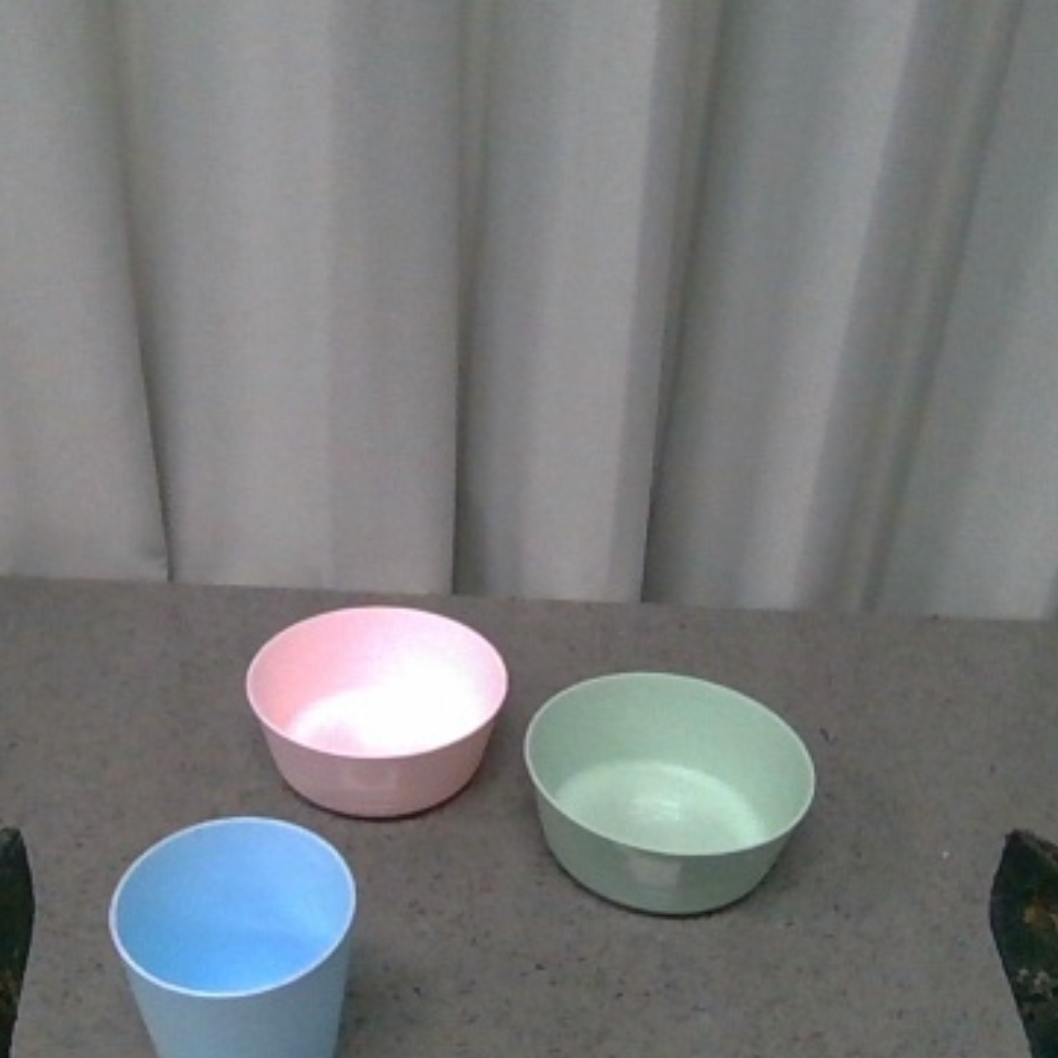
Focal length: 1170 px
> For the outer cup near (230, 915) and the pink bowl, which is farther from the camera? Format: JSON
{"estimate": "pink bowl"}
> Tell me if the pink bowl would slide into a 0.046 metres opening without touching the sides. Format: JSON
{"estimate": false}
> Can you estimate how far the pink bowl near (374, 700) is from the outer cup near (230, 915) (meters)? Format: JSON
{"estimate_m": 0.191}
